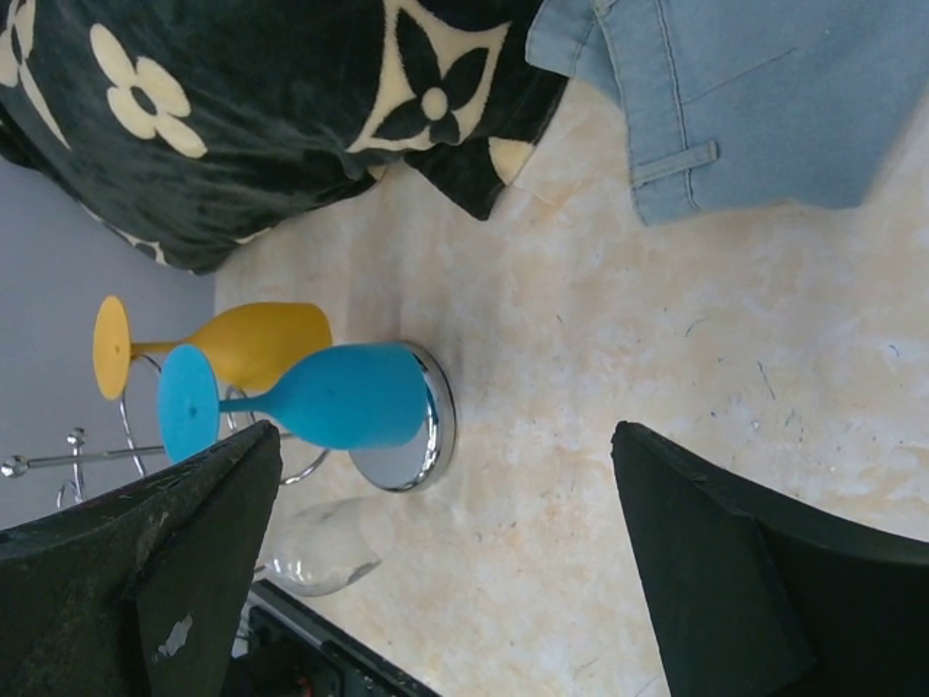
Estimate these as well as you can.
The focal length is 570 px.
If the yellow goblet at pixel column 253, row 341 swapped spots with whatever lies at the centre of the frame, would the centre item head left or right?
left
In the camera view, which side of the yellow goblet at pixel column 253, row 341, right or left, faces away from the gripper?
left
